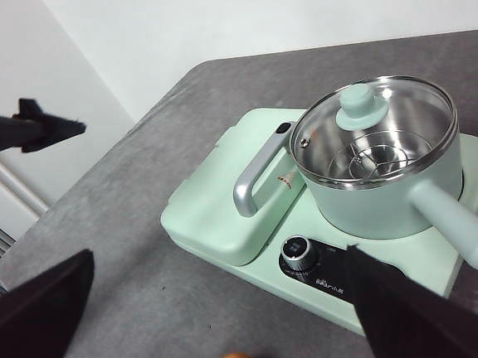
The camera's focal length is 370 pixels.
**In the camera image, if the gripper moves a little to the right, is it moving toward or away from the lid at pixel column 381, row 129?
Options: away from | toward**
toward

**From the camera's view, which side of the gripper is the lid not on, right or left?
Options: right | left**
left

**In a 1x2 grid whose cells are indexed by increasing x, which cell contains the pot at pixel column 373, row 148, column 0 or column 1?
Options: column 0 | column 1**
column 1

